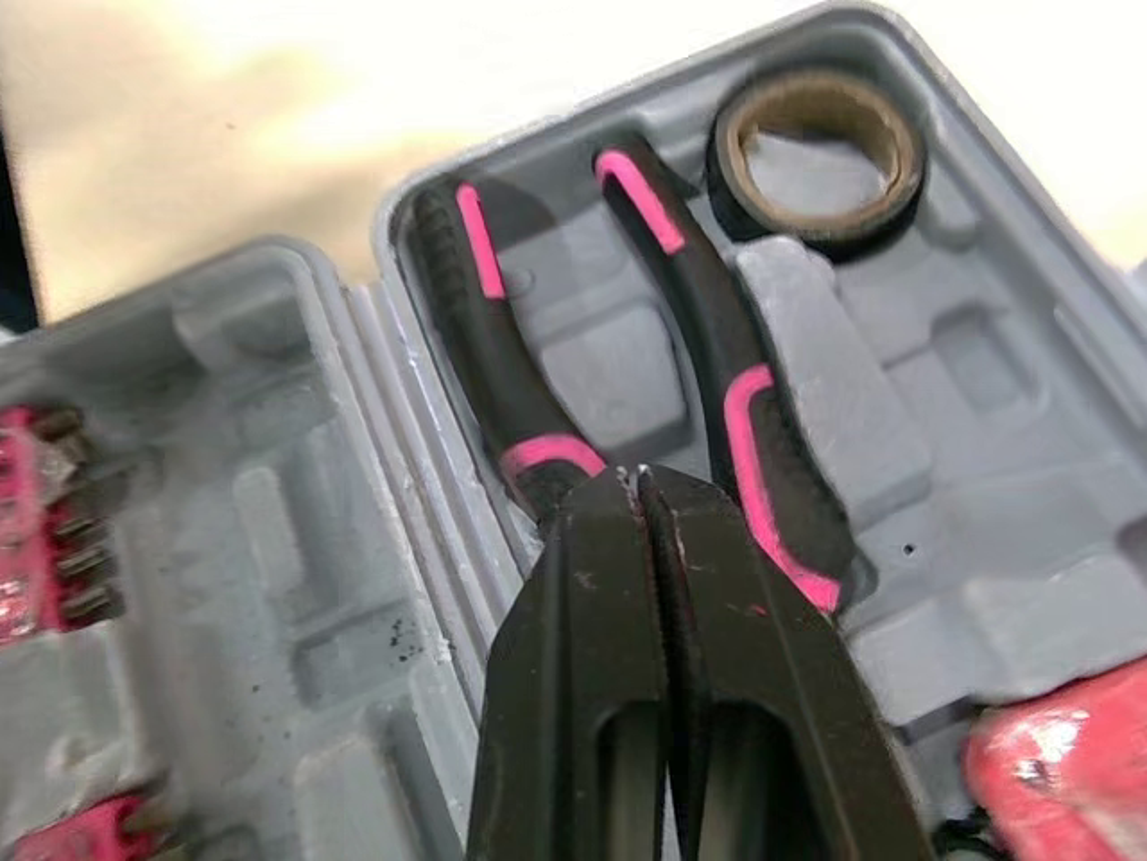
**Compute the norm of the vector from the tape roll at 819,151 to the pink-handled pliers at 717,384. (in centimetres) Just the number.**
6.0

